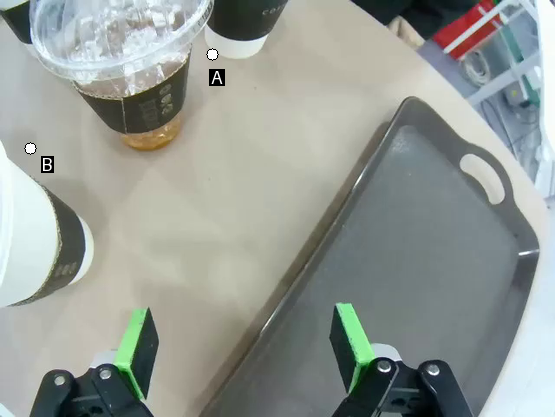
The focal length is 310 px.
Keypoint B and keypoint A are 7.6 inches apart.
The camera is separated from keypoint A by 10.6 inches.
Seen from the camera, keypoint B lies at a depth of 8.4 inches.
